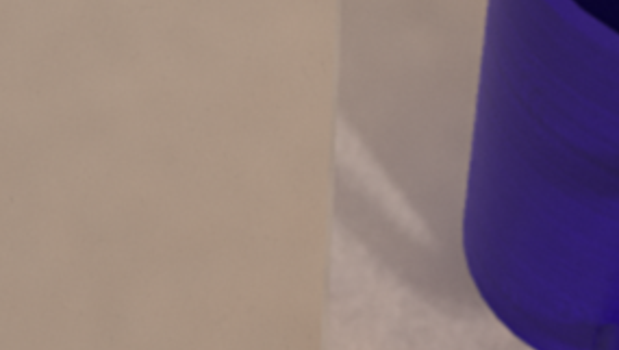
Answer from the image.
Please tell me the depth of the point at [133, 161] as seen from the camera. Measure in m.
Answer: 1.194
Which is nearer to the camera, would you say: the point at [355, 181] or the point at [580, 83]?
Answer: point at [580, 83]
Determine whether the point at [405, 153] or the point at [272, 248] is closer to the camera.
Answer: point at [405, 153]
